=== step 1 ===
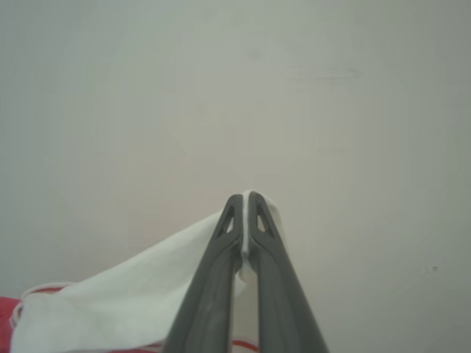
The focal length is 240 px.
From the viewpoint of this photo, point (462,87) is 30.0 centimetres away.
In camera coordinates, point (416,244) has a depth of 33.9 centimetres.
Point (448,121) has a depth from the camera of 30.9 centimetres.
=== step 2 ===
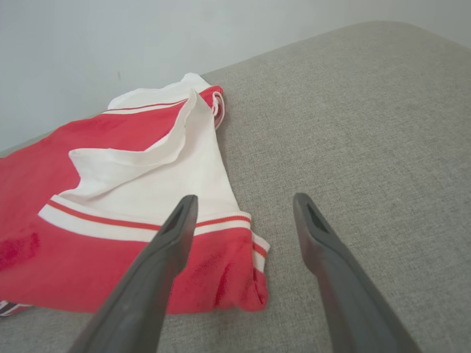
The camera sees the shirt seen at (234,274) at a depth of 12.0 centimetres.
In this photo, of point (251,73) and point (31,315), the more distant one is point (251,73).
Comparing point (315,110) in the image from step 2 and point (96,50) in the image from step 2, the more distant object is point (96,50) in the image from step 2.
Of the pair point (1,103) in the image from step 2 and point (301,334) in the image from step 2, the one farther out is point (1,103) in the image from step 2.
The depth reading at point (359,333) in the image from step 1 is 36.2 centimetres.
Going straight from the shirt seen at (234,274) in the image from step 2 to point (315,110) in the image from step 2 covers 15.3 centimetres.
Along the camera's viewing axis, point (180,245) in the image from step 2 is 8.6 centimetres out.
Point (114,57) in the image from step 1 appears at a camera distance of 39.0 centimetres.
